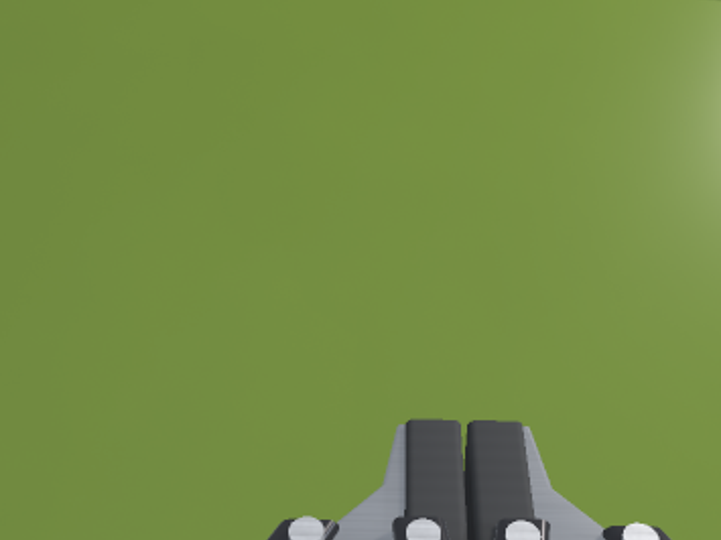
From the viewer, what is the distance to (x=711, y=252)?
0.262 m

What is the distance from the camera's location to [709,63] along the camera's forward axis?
292mm

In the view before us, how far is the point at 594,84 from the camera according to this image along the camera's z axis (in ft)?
0.931

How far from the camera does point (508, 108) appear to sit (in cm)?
27.7

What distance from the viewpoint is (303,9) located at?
0.286 meters

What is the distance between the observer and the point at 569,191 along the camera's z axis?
0.266 metres

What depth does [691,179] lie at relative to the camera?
0.272 metres

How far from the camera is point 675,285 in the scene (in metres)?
0.256
